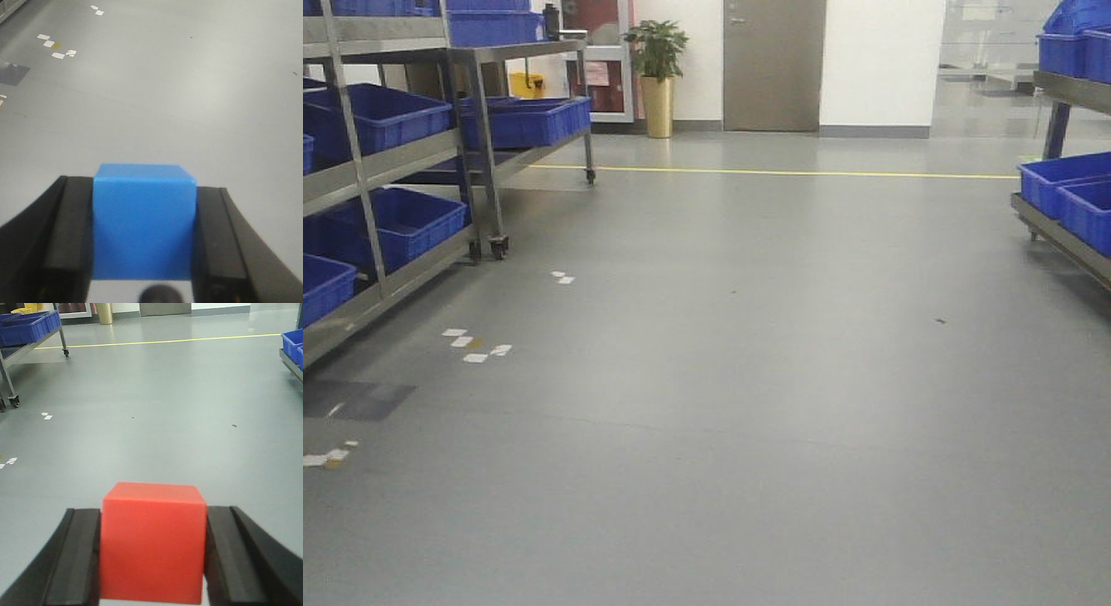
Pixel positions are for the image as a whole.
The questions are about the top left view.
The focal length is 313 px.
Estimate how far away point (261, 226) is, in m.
1.145
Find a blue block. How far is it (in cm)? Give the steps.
Pixel: (144, 230)
Opposite edges: (144, 279), (145, 164)
Apparent span = sqrt((145 - 144)^2 + (279 - 164)^2) = 115 px
Real span: about 4.1 cm
Distance = focal length * real span / apparent span = 313 * 4.1 / 115 = 11.2 cm
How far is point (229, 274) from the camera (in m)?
0.076
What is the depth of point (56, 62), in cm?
171.6
